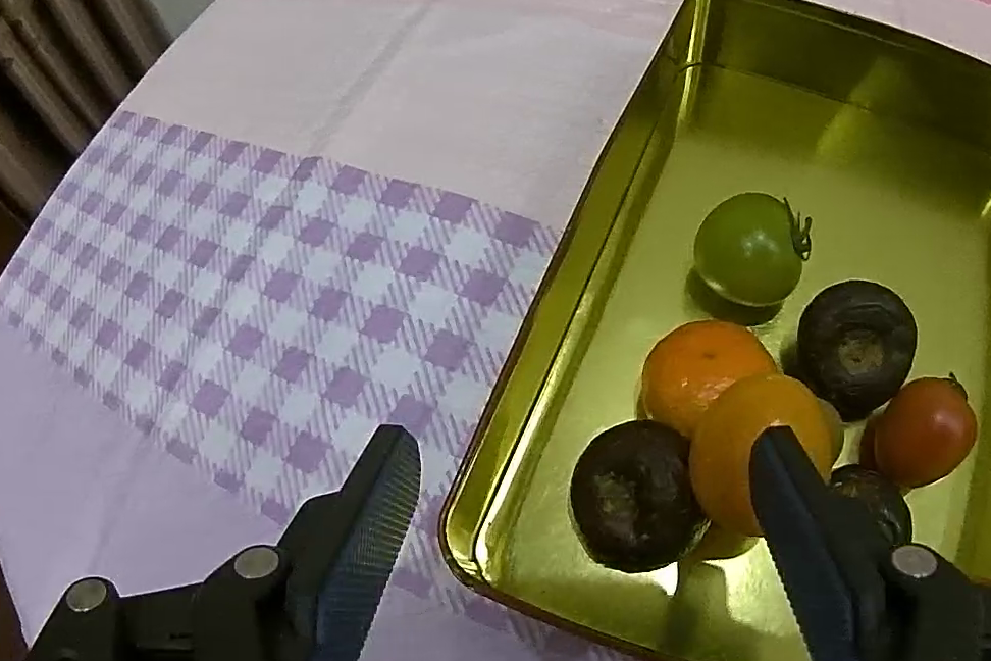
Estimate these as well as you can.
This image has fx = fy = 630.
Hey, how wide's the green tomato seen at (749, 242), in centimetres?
Roughly 3.5 centimetres.
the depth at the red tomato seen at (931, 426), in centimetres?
Roughly 16.0 centimetres.
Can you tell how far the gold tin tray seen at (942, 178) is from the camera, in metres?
It's 0.238 metres away.
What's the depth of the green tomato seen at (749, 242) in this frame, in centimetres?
It's 19.1 centimetres away.
